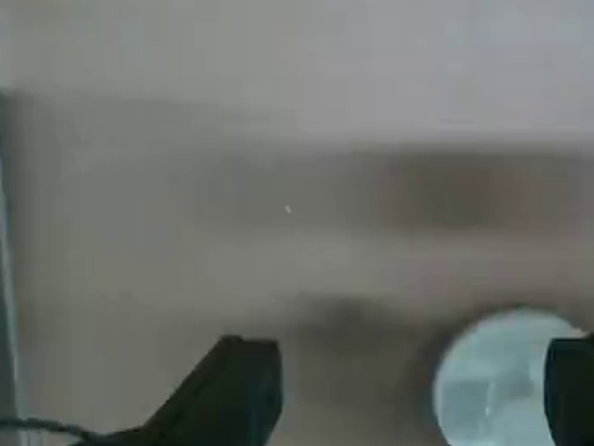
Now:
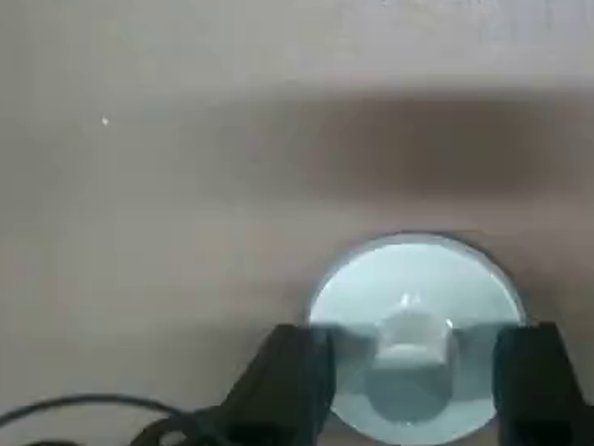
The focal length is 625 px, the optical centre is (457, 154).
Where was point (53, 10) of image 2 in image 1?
[261, 126]
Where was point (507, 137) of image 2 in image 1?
out of view
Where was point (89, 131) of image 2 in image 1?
[277, 218]
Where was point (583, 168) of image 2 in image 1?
out of view
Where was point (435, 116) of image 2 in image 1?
[546, 222]
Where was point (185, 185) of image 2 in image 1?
[348, 264]
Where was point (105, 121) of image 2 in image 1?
[291, 211]
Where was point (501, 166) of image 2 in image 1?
out of view
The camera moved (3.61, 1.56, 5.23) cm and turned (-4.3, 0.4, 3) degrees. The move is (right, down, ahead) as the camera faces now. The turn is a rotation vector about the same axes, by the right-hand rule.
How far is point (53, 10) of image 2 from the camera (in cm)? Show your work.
Match in image 1: (261, 126)
Lens distortion: small
With the camera's turn undone = (261, 126) rotated by (4.3, -0.4, -3) degrees = (253, 89)
Parallax in x = 253 - 53 = 200 px
Pixels from centre = 253 - 457 = -204 px
Depth = (focal length · move right - pixels from centre · move ahead) / parallax = (625 · 3.61 - (-204) · 5.23) / 200 = (2256.25 - (-1066.92)) / 200 = 3323.17 / 200 = 16.6 cm
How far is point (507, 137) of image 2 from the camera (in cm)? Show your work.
Match in image 1: out of view, so can't triangulate
Estimated depth ≈ 16.6 cm
